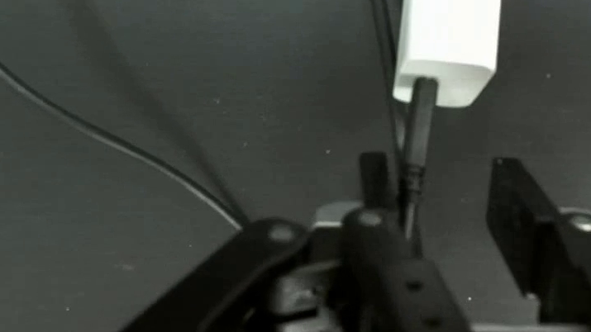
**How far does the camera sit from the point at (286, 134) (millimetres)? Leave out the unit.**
254

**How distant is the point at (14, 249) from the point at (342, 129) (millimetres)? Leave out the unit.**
199

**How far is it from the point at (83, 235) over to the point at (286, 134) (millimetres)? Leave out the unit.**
129

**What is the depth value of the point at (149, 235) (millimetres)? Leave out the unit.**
303

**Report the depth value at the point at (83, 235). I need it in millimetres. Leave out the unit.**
315

